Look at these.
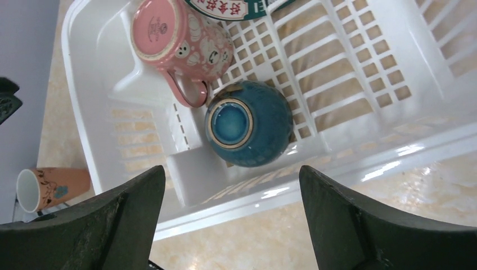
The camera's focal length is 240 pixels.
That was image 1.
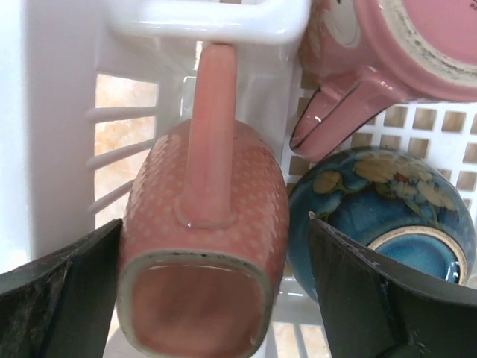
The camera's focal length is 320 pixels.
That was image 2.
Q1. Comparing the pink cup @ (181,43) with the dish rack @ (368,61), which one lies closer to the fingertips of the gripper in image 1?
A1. The pink cup

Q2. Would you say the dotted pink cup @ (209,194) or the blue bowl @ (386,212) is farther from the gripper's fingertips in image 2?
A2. The blue bowl

